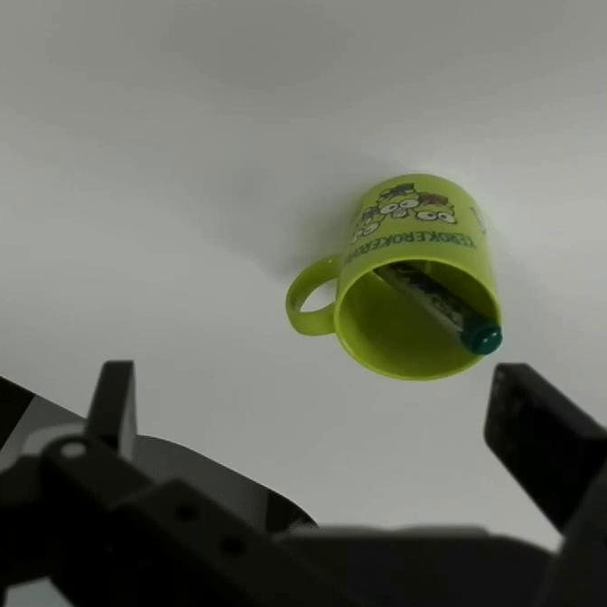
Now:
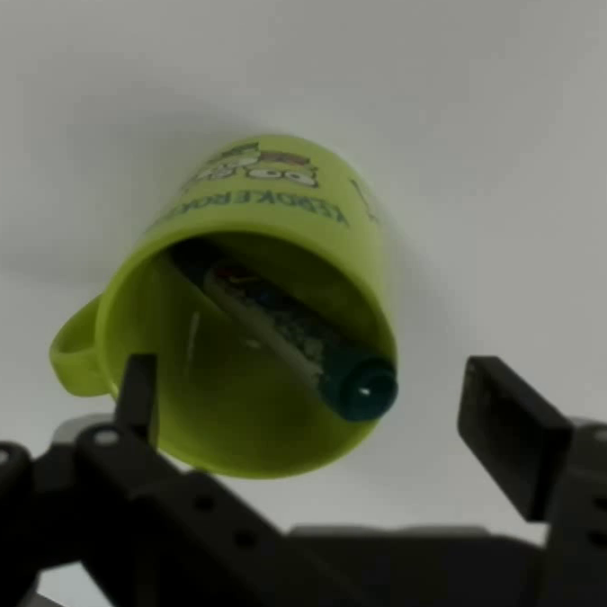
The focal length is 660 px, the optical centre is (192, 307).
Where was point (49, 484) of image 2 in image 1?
on the gripper
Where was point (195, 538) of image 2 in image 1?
on the gripper
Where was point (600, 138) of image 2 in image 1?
[567, 182]
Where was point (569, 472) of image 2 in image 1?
on the gripper
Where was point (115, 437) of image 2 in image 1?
on the gripper
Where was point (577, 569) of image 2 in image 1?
on the gripper
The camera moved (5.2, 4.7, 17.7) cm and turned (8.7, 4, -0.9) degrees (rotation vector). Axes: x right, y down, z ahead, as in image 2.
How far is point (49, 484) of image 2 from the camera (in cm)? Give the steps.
In image 1: it moves with the camera, so can't triangulate
Estimated depth ≈ 11.4 cm
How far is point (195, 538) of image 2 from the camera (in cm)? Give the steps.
In image 1: it moves with the camera, so can't triangulate
Estimated depth ≈ 8.6 cm
